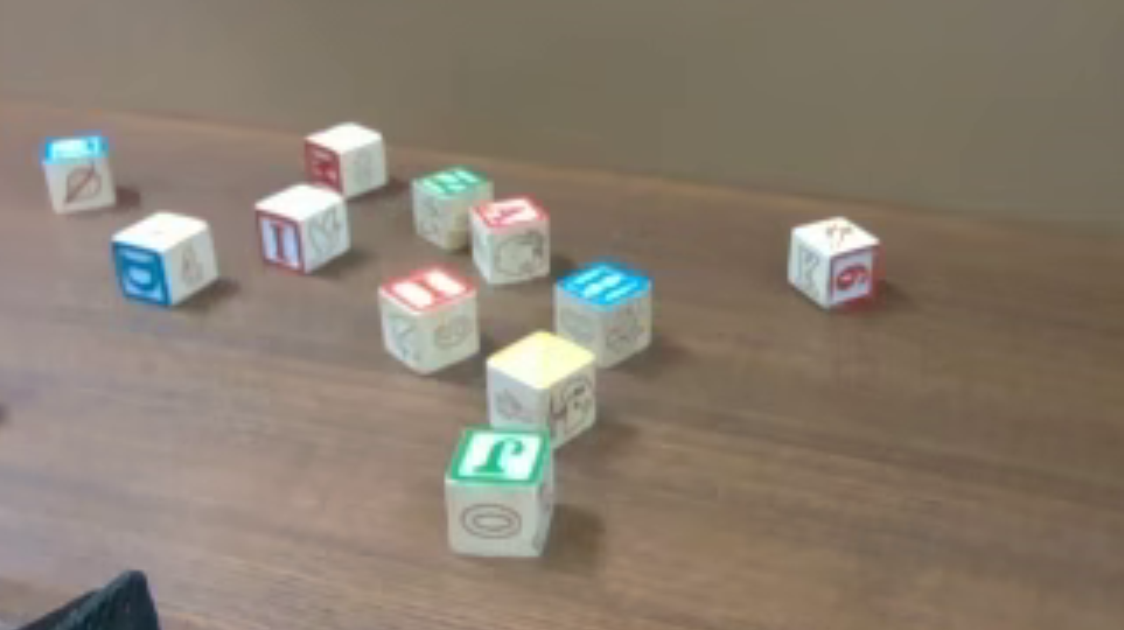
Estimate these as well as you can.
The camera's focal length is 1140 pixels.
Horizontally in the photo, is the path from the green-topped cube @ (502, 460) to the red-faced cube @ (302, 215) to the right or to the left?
Left

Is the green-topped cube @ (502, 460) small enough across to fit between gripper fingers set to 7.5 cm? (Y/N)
Y

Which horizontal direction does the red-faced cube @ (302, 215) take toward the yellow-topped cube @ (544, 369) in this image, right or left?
Right

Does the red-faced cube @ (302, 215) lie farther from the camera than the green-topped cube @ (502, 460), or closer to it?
Farther

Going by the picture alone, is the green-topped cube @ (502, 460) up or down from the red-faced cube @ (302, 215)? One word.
Down

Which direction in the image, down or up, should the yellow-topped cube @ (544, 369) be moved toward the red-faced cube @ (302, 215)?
Up

